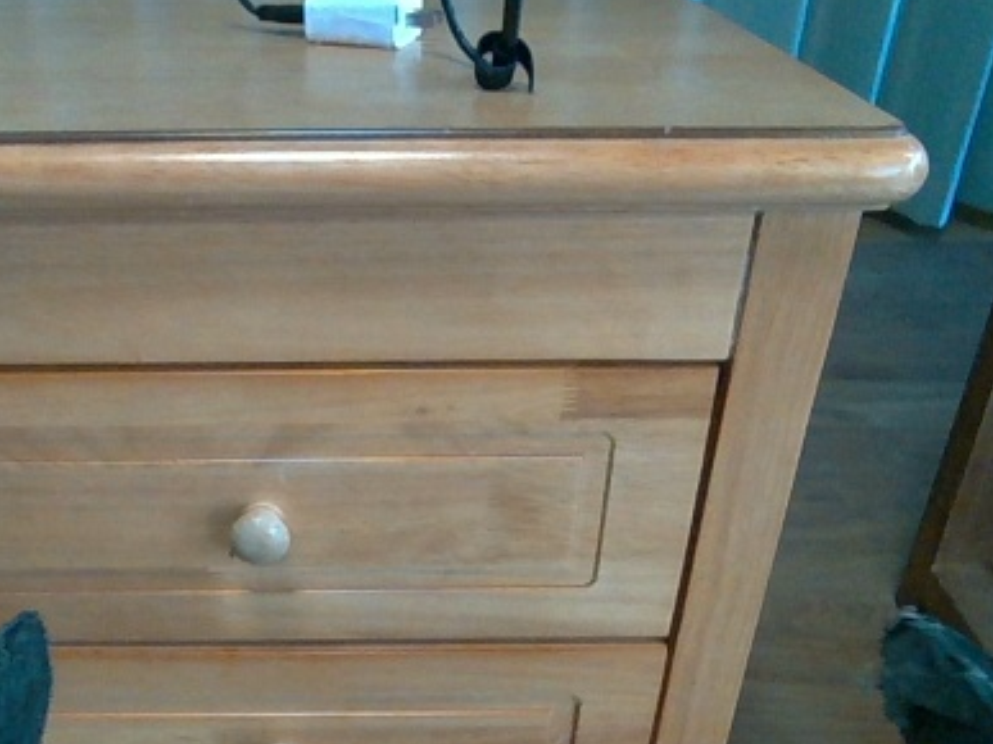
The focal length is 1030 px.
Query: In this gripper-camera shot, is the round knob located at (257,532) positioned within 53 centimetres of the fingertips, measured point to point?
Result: Yes.
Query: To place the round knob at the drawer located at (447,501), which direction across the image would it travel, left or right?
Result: Right.
